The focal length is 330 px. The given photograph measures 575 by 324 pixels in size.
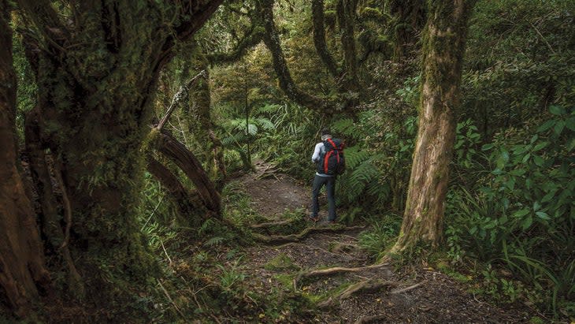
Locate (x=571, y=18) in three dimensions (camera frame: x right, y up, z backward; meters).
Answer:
(3.67, 1.85, -4.32)

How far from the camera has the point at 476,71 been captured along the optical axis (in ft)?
16.1

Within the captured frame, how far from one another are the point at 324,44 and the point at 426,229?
17.9 feet

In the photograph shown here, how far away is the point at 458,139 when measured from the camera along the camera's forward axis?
194 inches

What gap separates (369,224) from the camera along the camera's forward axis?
6.38 meters

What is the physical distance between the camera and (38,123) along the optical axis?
152 centimetres

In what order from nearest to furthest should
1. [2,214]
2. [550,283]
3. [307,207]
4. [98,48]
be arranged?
[2,214], [98,48], [550,283], [307,207]

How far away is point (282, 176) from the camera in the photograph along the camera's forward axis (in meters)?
9.35

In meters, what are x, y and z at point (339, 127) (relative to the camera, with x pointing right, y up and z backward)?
(1.17, 0.79, -7.60)

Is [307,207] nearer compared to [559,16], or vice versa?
[559,16]

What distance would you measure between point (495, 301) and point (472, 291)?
22 cm

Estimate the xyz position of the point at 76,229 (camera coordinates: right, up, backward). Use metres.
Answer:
(-1.05, -0.33, -1.66)

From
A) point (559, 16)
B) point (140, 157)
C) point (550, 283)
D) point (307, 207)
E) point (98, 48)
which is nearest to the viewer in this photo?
point (98, 48)

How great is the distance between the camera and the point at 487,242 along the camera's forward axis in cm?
421

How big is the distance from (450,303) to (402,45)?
575cm

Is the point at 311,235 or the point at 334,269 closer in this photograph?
the point at 334,269

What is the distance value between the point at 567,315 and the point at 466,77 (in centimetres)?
321

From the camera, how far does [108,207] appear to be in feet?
5.68

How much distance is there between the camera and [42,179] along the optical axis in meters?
1.54

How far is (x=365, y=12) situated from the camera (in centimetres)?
916

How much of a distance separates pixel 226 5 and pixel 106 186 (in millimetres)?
2112

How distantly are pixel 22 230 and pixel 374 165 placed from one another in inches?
233

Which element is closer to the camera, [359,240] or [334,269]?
[334,269]
